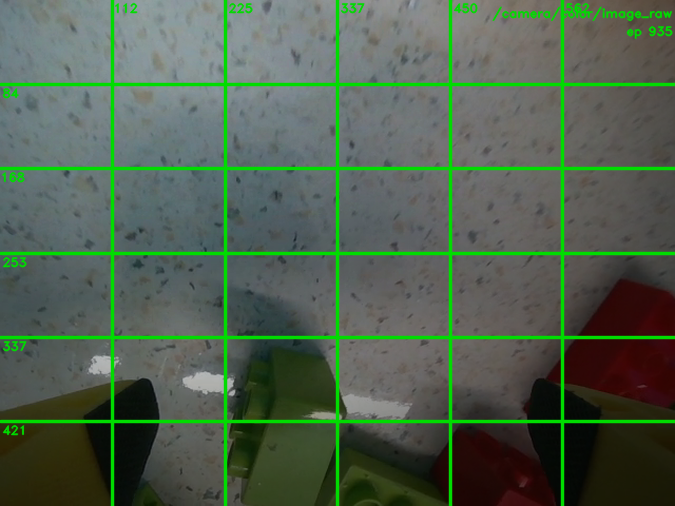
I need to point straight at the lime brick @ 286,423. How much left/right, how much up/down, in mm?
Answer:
14 millimeters left, 13 millimeters down
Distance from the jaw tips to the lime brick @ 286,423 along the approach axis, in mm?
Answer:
5 millimeters
